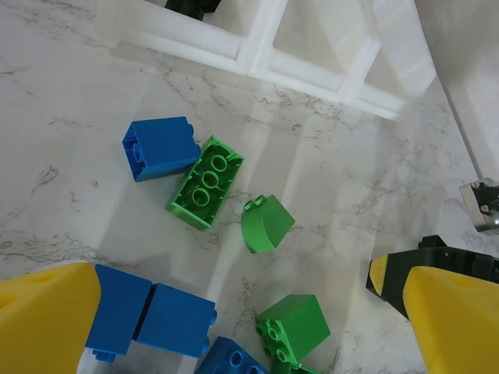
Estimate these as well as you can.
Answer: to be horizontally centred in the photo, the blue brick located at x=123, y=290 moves right.
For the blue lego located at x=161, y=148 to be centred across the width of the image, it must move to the right.
